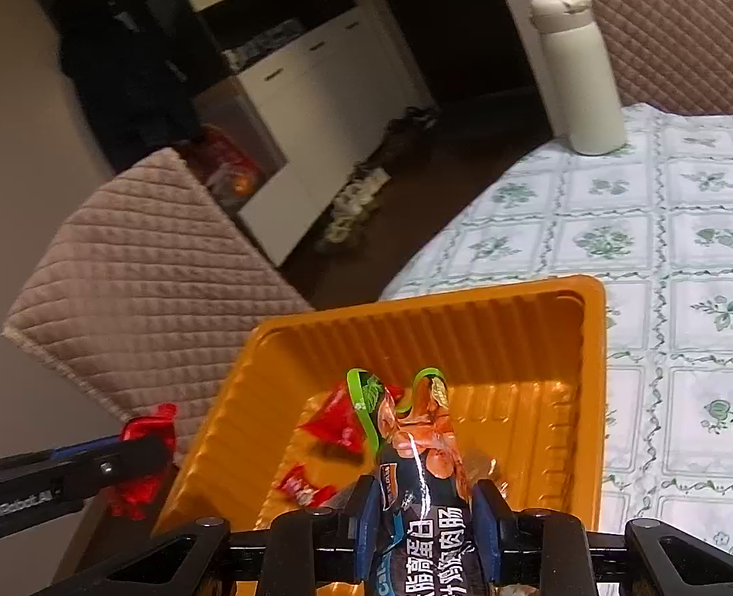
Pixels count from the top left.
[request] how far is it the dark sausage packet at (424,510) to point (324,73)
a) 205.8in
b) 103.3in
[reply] b
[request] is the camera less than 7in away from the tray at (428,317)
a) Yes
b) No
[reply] b
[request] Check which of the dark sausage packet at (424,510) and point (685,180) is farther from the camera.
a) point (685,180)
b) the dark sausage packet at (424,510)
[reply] a
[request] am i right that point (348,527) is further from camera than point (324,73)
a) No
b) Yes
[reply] a
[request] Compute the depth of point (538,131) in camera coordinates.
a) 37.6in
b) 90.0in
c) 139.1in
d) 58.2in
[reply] b
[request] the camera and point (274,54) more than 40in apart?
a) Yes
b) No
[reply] a
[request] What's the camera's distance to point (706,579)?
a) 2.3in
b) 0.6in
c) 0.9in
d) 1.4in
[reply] a
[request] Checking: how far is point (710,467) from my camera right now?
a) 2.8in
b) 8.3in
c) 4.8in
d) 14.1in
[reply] b
